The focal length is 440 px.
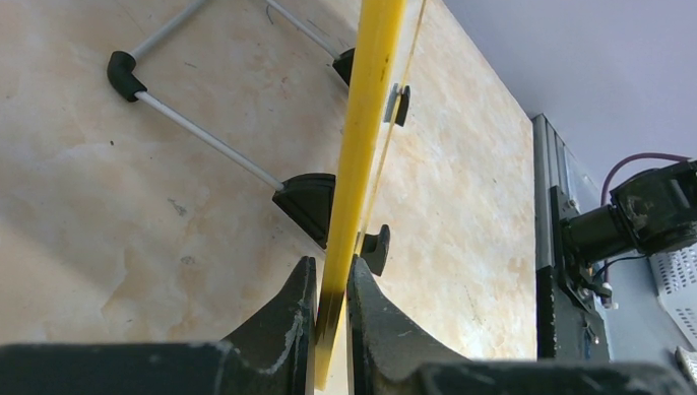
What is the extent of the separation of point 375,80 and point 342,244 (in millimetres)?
41

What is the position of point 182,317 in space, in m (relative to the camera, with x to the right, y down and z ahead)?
(-0.070, 0.050, 0.179)

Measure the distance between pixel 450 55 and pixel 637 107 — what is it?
15.59 inches

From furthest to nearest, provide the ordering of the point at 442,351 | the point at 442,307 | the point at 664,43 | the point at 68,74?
the point at 664,43 → the point at 442,307 → the point at 68,74 → the point at 442,351

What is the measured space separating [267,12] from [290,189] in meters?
0.168

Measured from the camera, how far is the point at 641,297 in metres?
0.741

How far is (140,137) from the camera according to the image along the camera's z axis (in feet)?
0.664

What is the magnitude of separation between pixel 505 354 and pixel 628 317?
0.399 metres

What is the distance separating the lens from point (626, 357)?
55.0cm

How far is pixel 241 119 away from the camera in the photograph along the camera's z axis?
0.256 m

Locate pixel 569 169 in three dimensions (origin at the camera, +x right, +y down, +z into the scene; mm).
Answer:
(382, -49, 775)

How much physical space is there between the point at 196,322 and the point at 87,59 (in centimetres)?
13.2

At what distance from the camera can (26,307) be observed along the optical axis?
14.2 cm

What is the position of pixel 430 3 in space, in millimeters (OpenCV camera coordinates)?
(115, -275, 635)

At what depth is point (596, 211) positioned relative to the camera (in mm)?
544

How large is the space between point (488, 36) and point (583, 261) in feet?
1.375

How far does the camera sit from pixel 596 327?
0.509 meters

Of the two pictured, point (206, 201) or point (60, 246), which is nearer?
point (60, 246)

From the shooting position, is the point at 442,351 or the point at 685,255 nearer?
the point at 442,351

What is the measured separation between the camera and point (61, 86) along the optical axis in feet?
0.608

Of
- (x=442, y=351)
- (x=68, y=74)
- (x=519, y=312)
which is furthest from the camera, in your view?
(x=519, y=312)

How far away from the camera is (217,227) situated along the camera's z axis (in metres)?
0.212

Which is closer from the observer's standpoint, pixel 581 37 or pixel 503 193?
pixel 503 193
